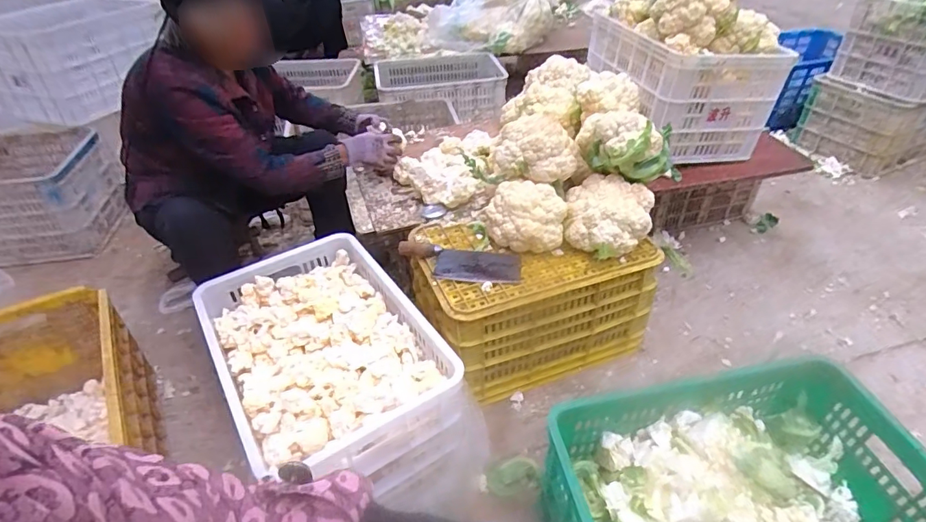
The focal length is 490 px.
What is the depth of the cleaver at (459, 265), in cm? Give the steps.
Edges: (398, 253), (521, 270)
Physical size ≈ 26.2 cm
Apparent size = sqrt((521 - 398)^2 + (270 - 253)^2) = 124 px
Distance = focal length * physical size / apparent size = 490 * 26.2 / 124 = 103.5 cm
